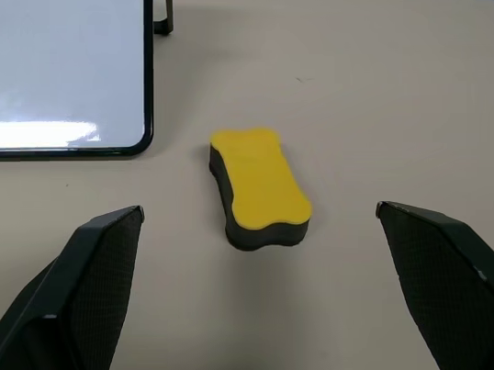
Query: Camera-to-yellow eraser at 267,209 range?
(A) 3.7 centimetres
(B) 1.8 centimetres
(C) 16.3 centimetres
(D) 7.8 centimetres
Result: (C)
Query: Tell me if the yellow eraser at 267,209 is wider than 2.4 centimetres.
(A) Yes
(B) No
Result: (A)
